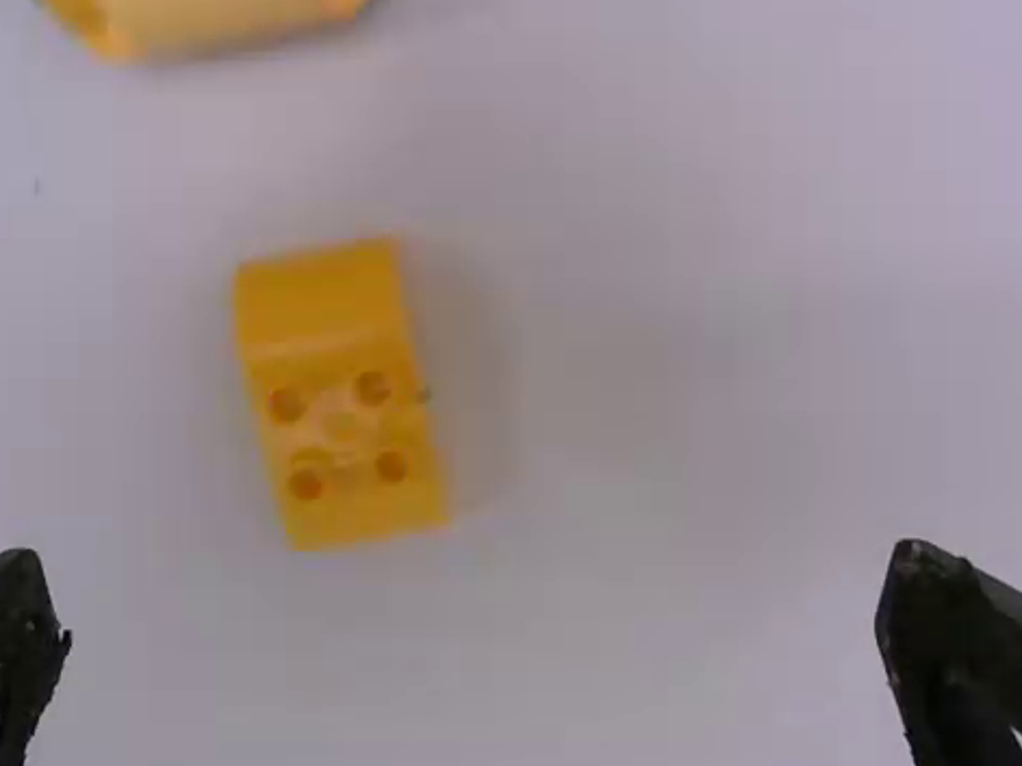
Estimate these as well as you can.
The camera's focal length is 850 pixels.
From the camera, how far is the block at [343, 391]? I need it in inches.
6.0 inches

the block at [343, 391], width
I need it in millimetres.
30 millimetres

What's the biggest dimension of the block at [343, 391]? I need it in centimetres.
5.6 centimetres

